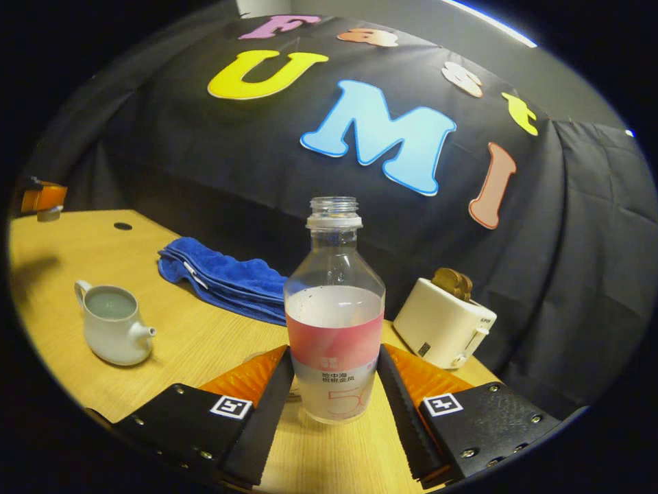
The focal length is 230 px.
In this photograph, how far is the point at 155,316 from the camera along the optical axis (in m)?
0.208

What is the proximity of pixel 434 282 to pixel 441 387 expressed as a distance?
0.429 metres

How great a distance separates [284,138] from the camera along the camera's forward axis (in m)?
0.487

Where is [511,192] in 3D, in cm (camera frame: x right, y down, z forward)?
(58.8, -20.7, 51.1)

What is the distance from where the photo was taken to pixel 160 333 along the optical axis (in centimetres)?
18.4

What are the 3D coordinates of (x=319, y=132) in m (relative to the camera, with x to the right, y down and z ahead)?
(-0.026, -0.324, 0.485)

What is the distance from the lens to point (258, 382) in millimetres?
86

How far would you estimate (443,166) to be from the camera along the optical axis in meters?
0.500

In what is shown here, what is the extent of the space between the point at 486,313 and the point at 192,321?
47.8cm

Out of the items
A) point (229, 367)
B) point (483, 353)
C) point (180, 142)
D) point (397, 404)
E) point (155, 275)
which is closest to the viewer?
point (397, 404)

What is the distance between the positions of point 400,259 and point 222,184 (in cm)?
50.2

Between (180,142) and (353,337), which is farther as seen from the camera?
(180,142)

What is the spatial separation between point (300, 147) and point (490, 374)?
0.780m

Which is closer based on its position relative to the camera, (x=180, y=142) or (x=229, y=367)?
(x=229, y=367)

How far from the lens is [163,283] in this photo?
0.296 m

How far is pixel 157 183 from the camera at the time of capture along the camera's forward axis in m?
0.492

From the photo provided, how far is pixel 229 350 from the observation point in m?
0.214

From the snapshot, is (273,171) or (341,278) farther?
(273,171)

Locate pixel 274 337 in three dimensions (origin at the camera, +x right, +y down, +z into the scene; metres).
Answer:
(-0.077, 0.143, 0.278)

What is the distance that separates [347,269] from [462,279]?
0.408m

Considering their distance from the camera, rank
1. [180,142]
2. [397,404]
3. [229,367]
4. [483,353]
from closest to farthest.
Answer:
[397,404]
[229,367]
[180,142]
[483,353]

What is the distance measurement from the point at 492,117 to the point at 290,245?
85.2 cm

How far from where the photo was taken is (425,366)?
96 mm
